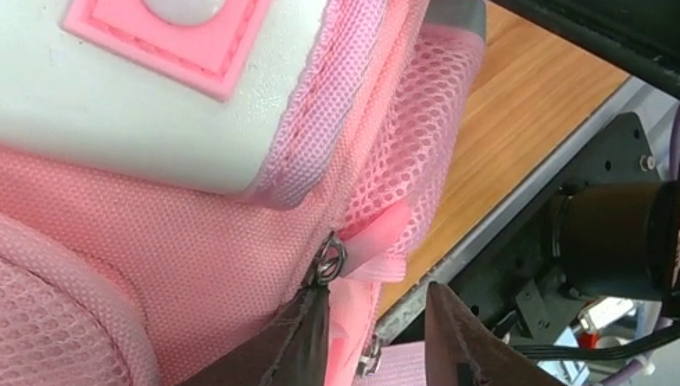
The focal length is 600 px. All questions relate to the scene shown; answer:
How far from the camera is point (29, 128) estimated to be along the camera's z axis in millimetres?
98

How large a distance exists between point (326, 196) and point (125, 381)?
5.5 cm

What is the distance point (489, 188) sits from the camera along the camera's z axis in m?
0.316

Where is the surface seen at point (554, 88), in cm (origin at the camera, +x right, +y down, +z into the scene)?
(12.7, -6.2, 34.9)

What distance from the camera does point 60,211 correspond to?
0.109 metres

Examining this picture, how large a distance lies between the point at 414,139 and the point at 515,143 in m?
0.203

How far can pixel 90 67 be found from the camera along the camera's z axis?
0.096m

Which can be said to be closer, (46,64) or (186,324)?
(46,64)

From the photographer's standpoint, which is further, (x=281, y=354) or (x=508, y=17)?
(x=508, y=17)

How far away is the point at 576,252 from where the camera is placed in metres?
0.308

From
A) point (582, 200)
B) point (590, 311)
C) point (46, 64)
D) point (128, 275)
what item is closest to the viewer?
point (46, 64)

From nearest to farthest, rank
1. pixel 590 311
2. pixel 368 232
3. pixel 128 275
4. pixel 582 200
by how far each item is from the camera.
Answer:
pixel 128 275
pixel 368 232
pixel 582 200
pixel 590 311

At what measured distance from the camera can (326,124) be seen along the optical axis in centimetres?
11.0

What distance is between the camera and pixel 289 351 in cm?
9.7

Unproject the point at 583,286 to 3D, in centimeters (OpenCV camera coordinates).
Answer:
(13.3, 5.1, 31.5)

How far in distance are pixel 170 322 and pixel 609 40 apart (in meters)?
0.100

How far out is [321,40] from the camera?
0.345 feet

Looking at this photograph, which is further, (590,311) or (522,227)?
(590,311)

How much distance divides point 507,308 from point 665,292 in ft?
0.256

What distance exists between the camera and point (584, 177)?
13.52 inches

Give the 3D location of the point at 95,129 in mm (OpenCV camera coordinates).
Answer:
(-39, -10, 100)

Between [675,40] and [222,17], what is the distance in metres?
0.075

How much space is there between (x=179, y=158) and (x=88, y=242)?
25 millimetres
